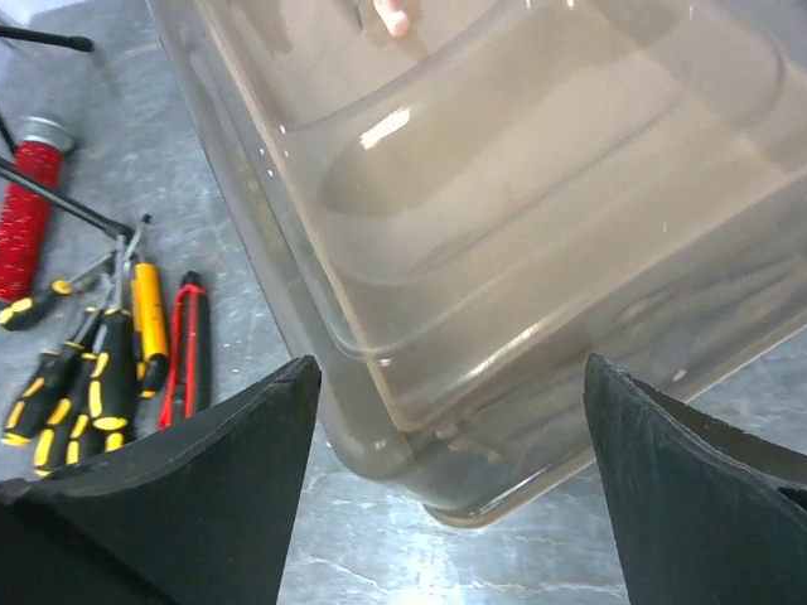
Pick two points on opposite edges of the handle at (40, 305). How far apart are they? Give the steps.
True size ~ 8.0 cm
Opposite edges: (2, 326), (73, 288)
Apparent size = sqrt((73 - 2)**2 + (326 - 288)**2) = 81 px
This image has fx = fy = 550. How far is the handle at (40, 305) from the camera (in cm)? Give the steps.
Depth = focal length * true size / apparent size = 550 * 8.0 / 81 = 54.3 cm
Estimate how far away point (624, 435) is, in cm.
11.3
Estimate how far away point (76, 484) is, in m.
0.066
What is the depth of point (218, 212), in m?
0.507
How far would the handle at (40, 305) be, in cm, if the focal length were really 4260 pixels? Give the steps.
Depth = focal length * true size / apparent size = 4260 * 8.0 / 81 = 420.7 cm
